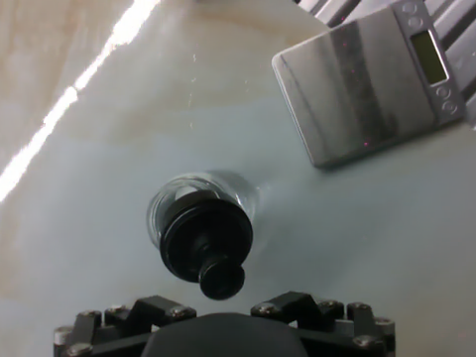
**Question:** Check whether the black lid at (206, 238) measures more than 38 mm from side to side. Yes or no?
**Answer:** Yes.

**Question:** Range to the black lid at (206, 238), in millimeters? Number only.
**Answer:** 290

